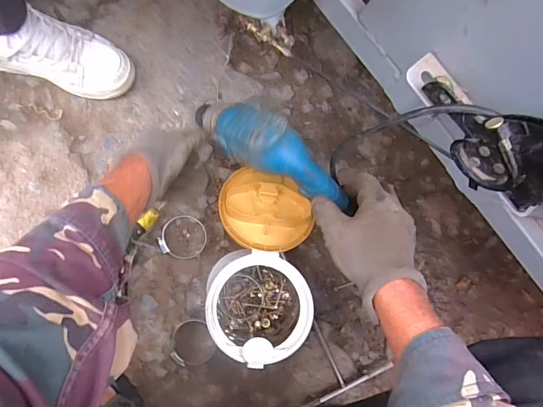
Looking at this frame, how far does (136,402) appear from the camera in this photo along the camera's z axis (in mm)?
573

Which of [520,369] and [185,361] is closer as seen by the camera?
[520,369]

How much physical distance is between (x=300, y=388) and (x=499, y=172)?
46.8 cm

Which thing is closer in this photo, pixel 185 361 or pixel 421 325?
pixel 421 325

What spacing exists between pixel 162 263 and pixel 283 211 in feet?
0.731

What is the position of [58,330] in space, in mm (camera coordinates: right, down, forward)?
(-159, 95, 282)

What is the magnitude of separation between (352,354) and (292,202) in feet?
0.978

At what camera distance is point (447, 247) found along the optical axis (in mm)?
701

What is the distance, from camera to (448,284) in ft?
2.294

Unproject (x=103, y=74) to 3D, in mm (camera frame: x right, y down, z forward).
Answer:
(-245, -188, 557)

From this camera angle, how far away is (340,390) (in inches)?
25.20

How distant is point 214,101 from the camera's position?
63.3cm

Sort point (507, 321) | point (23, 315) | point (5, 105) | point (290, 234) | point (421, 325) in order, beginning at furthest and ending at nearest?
point (507, 321) → point (5, 105) → point (290, 234) → point (421, 325) → point (23, 315)

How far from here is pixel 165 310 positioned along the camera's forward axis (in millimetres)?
606

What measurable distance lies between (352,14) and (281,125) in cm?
13.1

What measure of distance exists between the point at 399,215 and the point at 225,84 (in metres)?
0.378

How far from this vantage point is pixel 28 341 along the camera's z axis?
0.856 ft

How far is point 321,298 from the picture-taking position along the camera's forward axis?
2.156ft

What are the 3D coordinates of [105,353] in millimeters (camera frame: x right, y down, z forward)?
(-129, 116, 297)

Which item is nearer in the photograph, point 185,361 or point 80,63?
point 80,63

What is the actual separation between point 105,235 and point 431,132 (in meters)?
0.345

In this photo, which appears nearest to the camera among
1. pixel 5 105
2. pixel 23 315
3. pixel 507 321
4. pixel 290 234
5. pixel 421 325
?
pixel 23 315

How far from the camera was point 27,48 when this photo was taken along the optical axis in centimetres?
50.3
